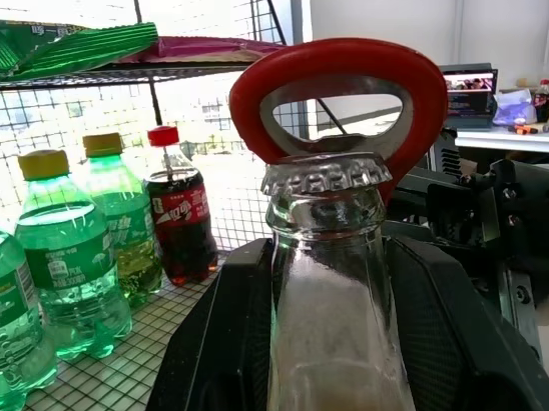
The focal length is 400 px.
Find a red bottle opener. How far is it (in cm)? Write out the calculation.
Location: (331, 67)
Opposite edges: (241, 75), (436, 137)
Size in pixels = √((436 − 241)² + (137 − 75)²) = 205 px
True size ≈ 4.0 cm
Depth = focal length × true size / size in pixels = 400 × 4.0 / 205 = 7.8 cm
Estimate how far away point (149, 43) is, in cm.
19.3
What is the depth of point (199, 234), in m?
0.417
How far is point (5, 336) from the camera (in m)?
0.255
